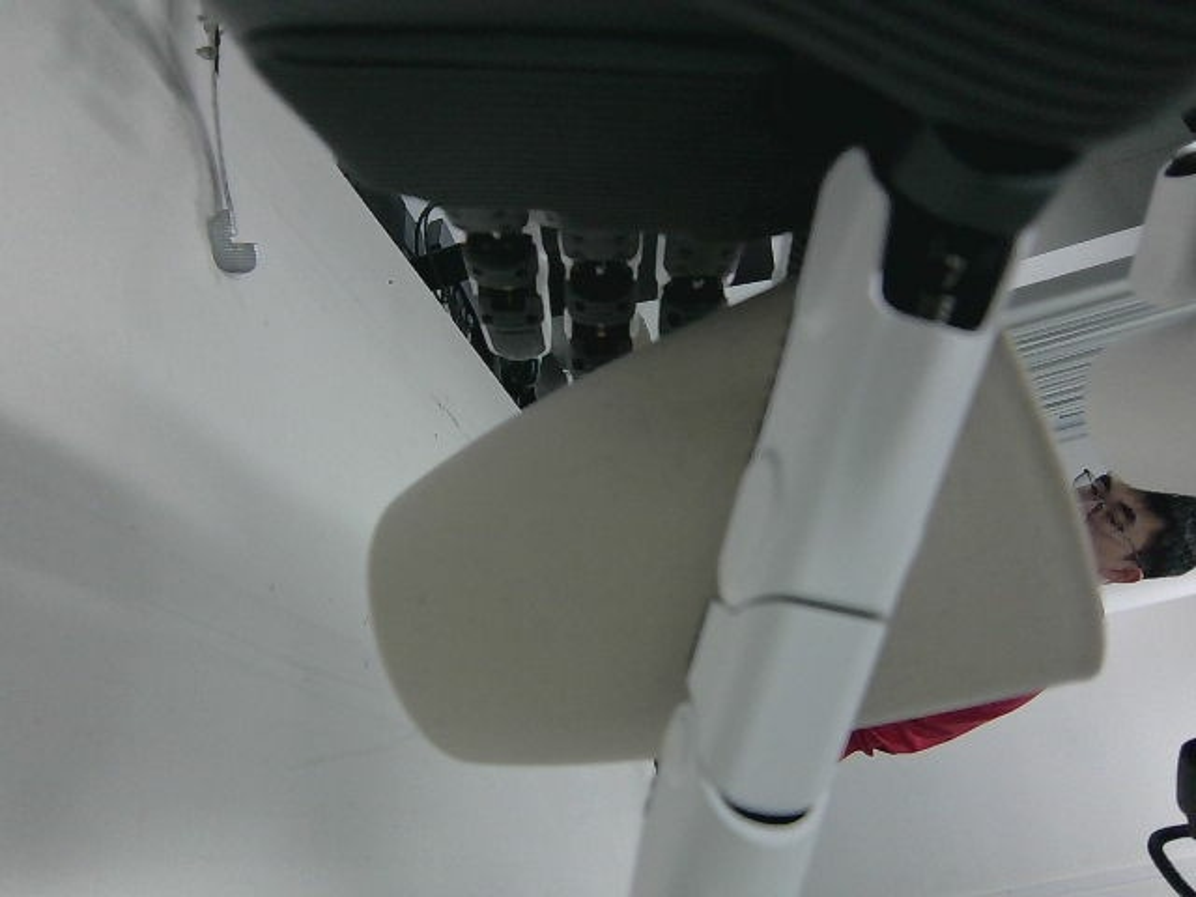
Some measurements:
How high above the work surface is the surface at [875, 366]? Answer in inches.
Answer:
~10.5 inches
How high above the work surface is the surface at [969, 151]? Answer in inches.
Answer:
~10.9 inches
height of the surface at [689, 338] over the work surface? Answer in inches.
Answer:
~9.8 inches
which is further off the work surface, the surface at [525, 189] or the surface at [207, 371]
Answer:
the surface at [525, 189]
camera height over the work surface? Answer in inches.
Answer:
~10.1 inches
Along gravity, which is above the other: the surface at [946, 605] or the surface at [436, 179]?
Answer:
the surface at [946, 605]
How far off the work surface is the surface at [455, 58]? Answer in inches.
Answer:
~9.4 inches
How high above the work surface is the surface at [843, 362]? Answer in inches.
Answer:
~10.4 inches
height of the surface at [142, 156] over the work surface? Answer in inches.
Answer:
~0.0 inches
